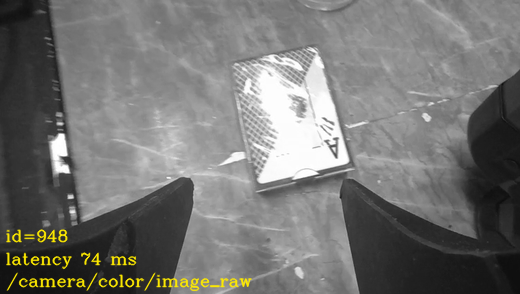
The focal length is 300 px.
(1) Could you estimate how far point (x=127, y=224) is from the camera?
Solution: 3.6 inches.
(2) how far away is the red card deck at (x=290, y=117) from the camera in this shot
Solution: Its depth is about 7.7 inches.
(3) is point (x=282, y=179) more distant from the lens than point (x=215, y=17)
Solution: No
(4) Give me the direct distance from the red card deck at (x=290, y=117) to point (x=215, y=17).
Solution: It's about 4.3 inches.
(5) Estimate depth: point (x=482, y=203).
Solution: Around 7.1 inches.
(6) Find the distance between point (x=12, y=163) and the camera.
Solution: That's 8.6 inches.
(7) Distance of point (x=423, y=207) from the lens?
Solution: Its depth is about 7.8 inches.
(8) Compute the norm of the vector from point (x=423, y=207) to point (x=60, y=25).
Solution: About 12.1 inches.
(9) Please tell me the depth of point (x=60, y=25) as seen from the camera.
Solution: It's about 9.6 inches away.
